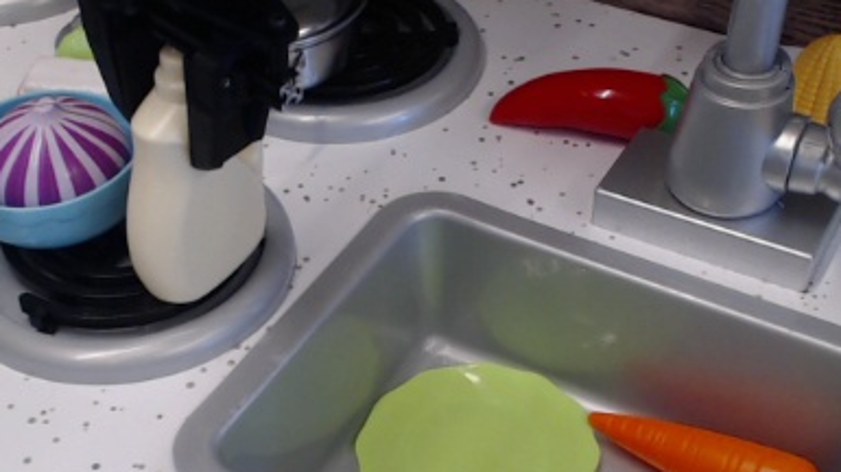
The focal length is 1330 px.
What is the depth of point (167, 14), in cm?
42.0
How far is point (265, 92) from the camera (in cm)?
40.9
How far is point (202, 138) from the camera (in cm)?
43.5
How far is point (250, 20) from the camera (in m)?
0.394
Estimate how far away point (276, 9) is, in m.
0.398
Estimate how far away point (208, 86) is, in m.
0.410
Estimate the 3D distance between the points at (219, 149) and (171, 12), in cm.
4.6
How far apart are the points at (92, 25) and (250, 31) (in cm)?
7.2
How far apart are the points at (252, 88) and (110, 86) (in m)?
0.069
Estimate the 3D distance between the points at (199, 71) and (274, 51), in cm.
2.7
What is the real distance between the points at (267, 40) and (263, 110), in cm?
5.5
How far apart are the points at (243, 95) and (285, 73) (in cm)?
2.1
